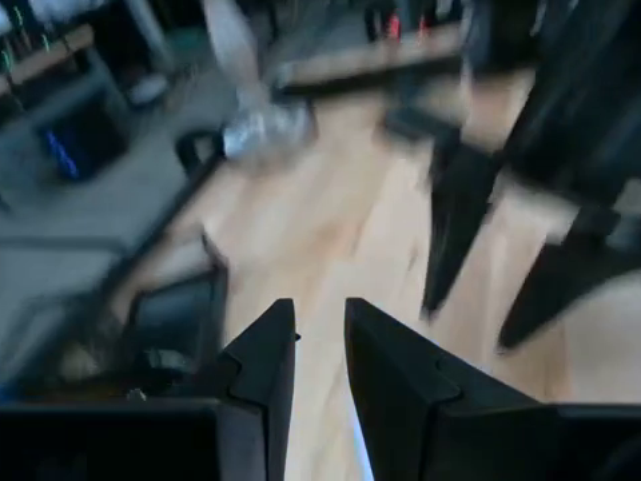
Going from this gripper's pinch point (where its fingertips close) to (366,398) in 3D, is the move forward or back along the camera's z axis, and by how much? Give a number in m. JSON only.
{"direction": "back", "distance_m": 0.025}

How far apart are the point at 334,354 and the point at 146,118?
157.93 inches

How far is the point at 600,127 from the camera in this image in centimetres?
18.9

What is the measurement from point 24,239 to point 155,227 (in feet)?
9.208

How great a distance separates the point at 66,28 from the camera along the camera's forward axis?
3.146 metres

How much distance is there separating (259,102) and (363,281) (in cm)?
30.5

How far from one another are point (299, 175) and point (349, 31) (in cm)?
332.7

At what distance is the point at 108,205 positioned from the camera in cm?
267.3

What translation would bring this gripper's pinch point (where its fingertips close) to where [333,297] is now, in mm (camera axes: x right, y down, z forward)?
(9, 25, 238)

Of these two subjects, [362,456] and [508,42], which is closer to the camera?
[362,456]

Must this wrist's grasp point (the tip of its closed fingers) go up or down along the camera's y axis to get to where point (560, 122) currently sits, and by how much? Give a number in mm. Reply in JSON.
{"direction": "up", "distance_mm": 71}

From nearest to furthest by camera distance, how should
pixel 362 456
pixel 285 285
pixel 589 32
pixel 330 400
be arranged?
pixel 589 32, pixel 362 456, pixel 330 400, pixel 285 285

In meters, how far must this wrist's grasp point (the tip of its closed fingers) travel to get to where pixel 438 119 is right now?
0.133

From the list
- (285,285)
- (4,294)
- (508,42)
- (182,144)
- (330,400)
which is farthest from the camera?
(4,294)

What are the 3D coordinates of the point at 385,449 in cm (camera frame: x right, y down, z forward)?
(1.1, 3.7, 7.6)

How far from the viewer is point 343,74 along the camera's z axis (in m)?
0.678

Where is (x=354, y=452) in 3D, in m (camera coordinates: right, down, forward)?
(0.019, 0.122, 0.249)

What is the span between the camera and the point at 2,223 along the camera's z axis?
2999mm

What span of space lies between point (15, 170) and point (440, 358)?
3623 millimetres

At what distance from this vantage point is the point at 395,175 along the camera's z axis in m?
0.452

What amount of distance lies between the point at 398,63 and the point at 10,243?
3020 millimetres

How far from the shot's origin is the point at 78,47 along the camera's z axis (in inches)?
124.86

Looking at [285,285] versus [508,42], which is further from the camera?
[508,42]

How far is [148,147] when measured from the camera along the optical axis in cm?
322.1

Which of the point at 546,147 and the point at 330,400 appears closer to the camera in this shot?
the point at 546,147

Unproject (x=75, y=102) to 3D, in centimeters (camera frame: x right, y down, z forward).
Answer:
(-171.2, -96.7, 287.4)

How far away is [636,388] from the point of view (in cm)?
23.7
